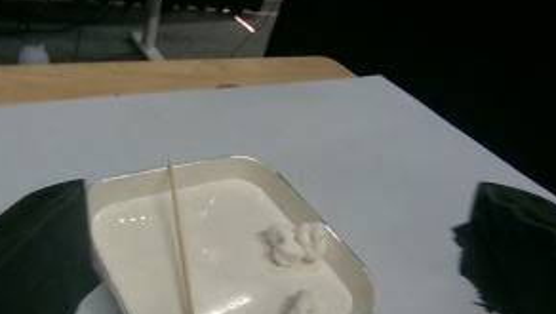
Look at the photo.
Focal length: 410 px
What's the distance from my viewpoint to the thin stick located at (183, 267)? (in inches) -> Roughly 9.3 in.
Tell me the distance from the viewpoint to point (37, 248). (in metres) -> 0.068 m or so.
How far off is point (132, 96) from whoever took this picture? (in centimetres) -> Looks like 36.8 cm.
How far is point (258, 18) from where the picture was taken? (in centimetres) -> 264.1 cm from the camera.
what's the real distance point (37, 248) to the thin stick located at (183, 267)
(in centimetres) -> 17.7 cm or so.
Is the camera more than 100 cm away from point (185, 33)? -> Yes.
